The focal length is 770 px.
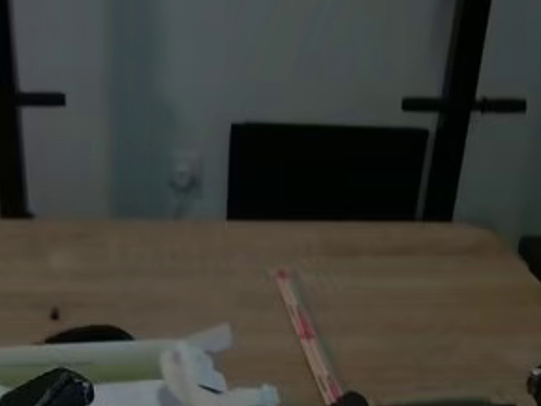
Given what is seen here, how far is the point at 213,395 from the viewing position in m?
0.343

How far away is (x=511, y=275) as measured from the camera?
61.6cm

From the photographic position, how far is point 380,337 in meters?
0.510

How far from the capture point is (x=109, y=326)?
49.2 centimetres

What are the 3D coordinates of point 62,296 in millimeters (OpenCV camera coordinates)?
(-149, 67, 540)

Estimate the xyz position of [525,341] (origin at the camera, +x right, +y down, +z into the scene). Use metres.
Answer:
(0.172, 0.094, 0.517)

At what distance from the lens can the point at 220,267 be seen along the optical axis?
0.599 m

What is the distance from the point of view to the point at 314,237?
0.664 meters

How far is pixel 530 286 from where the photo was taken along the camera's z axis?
59.8 centimetres

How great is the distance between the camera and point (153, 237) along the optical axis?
64.9 centimetres

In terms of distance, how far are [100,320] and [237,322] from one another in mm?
93

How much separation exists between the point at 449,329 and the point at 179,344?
8.33 inches

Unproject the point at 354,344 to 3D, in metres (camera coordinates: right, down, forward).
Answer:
(0.055, 0.093, 0.497)

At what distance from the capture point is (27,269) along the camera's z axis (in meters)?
0.577
